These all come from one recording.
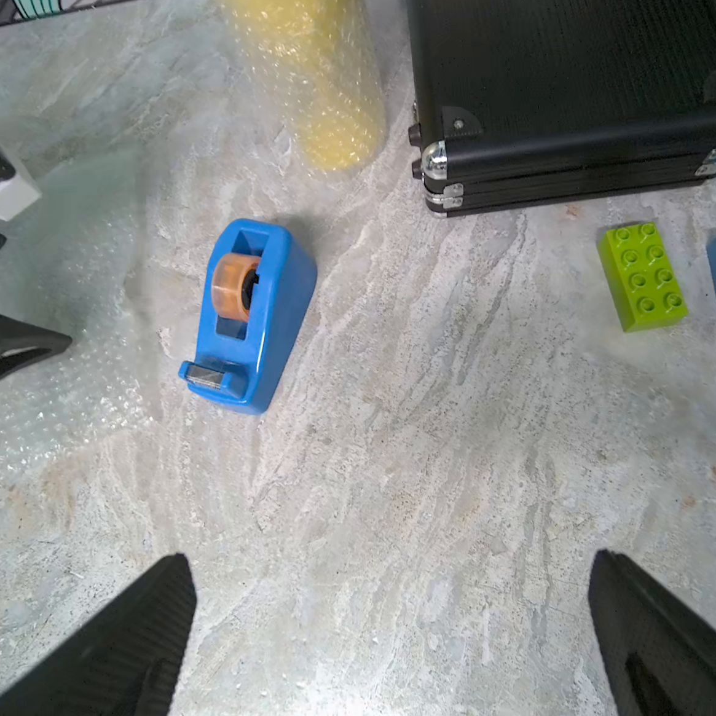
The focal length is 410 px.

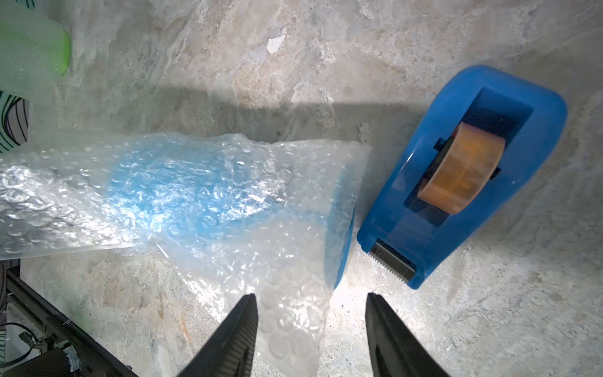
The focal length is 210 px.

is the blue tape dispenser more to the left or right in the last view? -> right
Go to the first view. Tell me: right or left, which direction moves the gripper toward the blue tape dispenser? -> left
